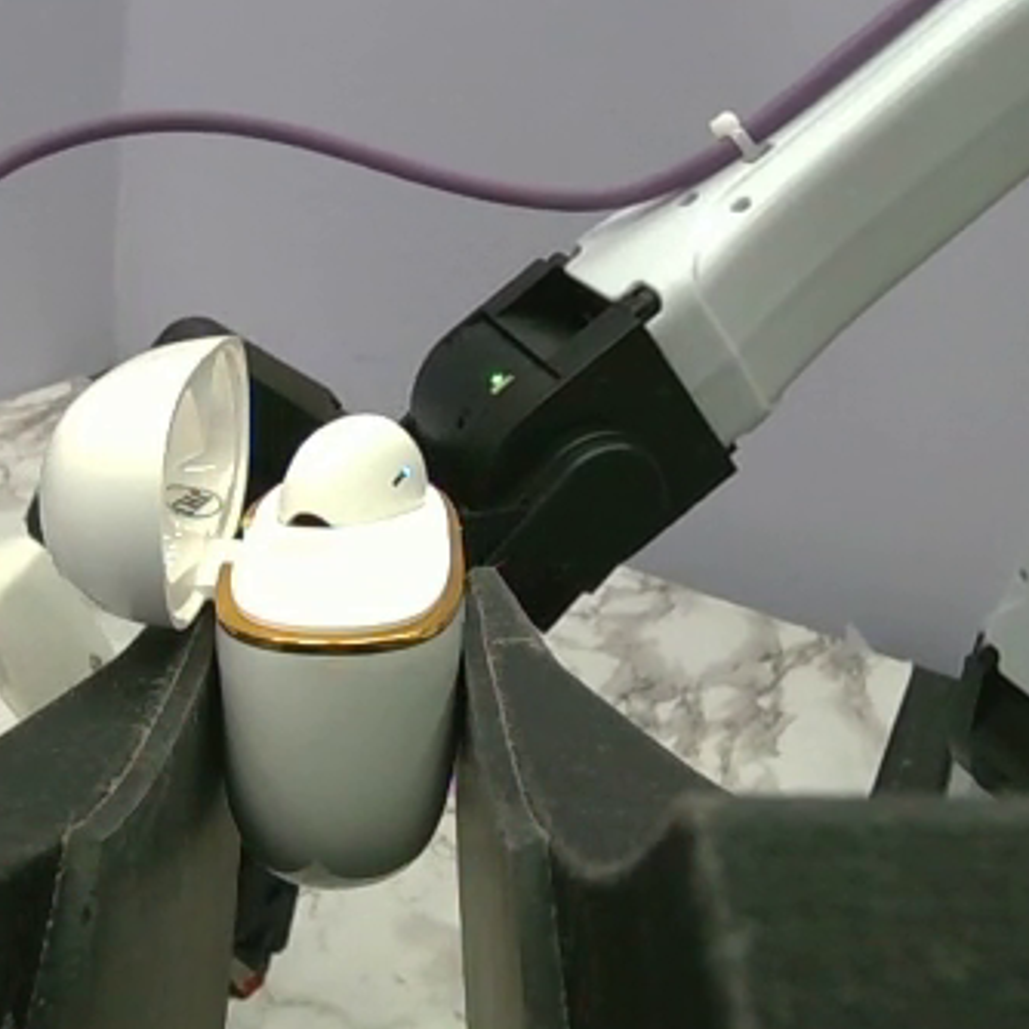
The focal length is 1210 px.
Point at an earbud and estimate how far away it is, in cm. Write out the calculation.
Position in the image: (358, 466)
Endpoints: (280, 483), (420, 458)
Span in pixels = √((420 − 280)² + (483 − 458)²) = 142 px
Real span ≈ 1.5 cm
Distance = focal length × real span / span in pixels = 1210 × 1.5 / 142 = 12.8 cm
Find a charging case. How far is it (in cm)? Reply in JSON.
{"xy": [340, 620], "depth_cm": 10.2}
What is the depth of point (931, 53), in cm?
31.1
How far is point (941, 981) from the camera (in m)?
0.031
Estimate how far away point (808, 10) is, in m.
0.726
